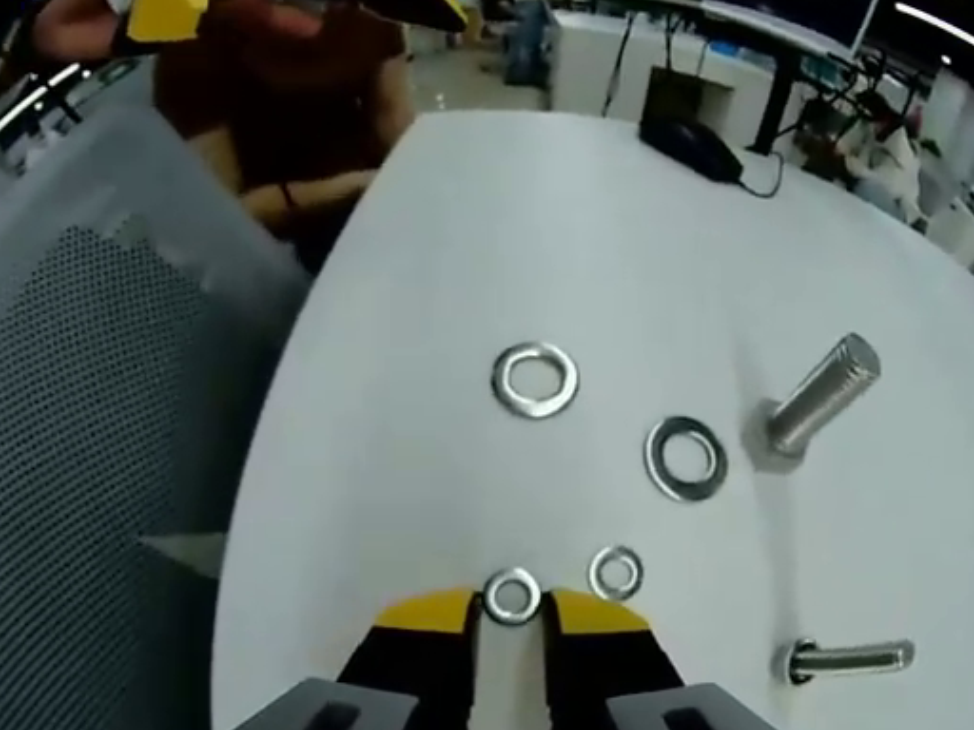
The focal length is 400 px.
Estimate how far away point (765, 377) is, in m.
0.167
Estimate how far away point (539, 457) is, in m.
0.149
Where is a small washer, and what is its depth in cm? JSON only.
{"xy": [525, 407], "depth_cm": 15.7}
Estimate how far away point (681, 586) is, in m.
0.123
